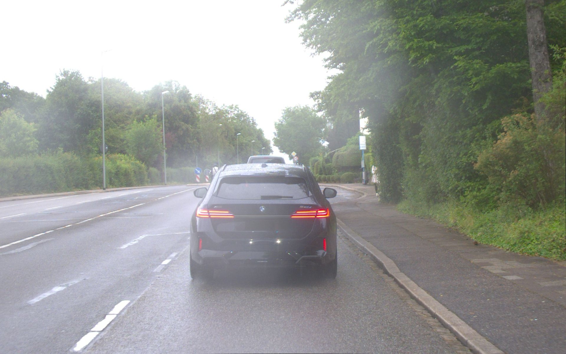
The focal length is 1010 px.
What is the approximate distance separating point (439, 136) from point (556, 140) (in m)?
6.41

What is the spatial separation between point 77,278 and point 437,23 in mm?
8939

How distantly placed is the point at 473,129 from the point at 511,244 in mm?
4900

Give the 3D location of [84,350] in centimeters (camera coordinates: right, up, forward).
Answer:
(-162, -145, 830)

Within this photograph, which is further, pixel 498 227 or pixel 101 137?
pixel 101 137

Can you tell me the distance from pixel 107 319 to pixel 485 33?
37.7ft

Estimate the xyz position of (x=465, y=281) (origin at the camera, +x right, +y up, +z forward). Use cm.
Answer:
(227, -132, 1246)

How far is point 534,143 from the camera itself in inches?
619

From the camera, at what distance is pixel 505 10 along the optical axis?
808 inches

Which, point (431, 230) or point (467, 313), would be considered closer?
point (467, 313)

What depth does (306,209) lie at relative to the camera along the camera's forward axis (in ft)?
38.9

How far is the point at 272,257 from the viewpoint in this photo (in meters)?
11.8

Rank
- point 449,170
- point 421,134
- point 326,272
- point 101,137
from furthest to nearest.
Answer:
point 101,137, point 421,134, point 449,170, point 326,272

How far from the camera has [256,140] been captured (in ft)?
38.8

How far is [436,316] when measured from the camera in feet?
34.0

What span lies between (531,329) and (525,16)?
1243cm

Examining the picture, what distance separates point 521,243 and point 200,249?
5.63 meters

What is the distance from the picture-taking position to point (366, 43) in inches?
879

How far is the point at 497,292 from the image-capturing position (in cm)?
1115

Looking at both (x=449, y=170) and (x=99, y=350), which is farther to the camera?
(x=449, y=170)

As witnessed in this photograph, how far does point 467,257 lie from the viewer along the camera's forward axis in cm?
1495

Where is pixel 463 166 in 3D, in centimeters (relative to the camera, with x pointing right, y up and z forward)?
(368, 14, 2036)

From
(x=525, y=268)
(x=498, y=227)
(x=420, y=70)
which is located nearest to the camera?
(x=525, y=268)
